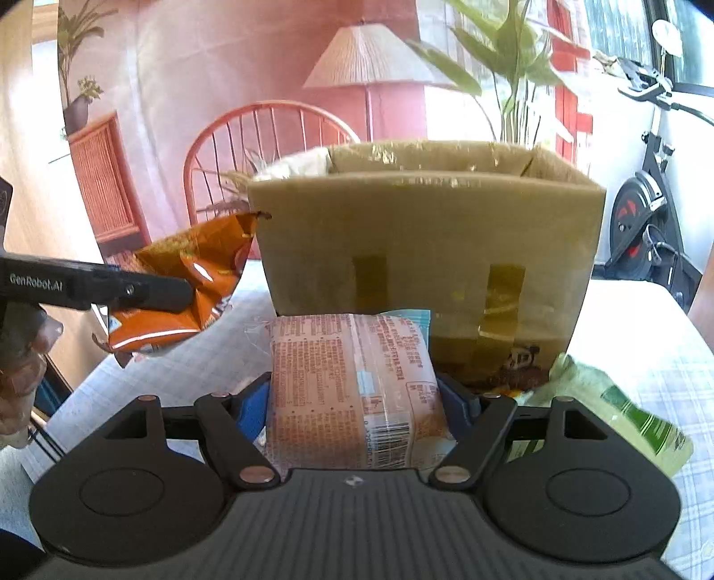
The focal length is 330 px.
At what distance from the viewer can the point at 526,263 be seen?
22.5 centimetres

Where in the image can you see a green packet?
(625, 411)

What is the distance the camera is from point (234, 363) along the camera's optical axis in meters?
0.403

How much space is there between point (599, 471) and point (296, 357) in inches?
4.26

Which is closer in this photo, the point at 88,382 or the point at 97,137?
the point at 88,382

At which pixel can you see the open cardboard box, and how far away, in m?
(429, 249), 0.243 m

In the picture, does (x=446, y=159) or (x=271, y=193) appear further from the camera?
(x=446, y=159)

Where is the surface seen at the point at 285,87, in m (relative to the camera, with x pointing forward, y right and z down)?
(0.512, -0.122, -0.378)

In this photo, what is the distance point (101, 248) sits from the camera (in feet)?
2.235

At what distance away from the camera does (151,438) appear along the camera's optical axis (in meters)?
0.062

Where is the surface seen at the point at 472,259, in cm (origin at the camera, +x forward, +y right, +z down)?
(23.6, 8.9, -2.7)

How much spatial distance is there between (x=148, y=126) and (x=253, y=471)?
0.740 metres

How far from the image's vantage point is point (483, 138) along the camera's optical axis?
550 mm

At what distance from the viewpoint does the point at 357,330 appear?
0.136 m

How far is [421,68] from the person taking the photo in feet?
1.599

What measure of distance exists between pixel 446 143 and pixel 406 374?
1.119 ft

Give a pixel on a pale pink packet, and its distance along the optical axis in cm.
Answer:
(353, 393), 11.6 cm

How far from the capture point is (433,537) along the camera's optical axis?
1.54 inches

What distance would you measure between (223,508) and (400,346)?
0.096 meters

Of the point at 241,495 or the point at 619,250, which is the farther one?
the point at 619,250
